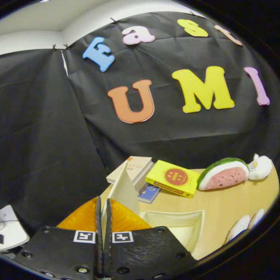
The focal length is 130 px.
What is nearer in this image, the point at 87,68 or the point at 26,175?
the point at 26,175

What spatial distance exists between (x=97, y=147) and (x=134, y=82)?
70.8cm

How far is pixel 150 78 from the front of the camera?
74.4 centimetres

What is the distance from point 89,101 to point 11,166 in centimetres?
82.9

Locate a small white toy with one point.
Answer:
[260,167]

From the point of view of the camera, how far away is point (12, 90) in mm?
434

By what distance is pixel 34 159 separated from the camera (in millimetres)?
613

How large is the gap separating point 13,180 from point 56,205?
41.6 cm

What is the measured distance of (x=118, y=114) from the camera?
913 mm

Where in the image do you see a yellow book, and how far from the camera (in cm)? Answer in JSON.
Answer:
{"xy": [174, 178], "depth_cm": 58.7}

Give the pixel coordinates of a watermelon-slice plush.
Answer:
(223, 174)

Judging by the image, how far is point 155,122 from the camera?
842 millimetres

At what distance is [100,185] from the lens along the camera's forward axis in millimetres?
1061

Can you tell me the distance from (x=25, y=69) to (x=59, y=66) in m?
0.331

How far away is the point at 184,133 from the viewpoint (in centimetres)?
79.0

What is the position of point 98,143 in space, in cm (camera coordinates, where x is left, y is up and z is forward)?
(36.5, -3.3, 106.1)

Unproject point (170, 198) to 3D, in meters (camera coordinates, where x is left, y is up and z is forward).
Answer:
(-0.168, -0.324, 0.549)

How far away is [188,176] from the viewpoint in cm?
59.7

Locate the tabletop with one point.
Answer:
(229, 206)

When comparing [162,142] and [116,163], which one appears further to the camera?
[116,163]

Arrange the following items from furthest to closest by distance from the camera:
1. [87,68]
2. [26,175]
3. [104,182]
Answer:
[104,182] > [87,68] > [26,175]

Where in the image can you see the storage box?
(180, 227)
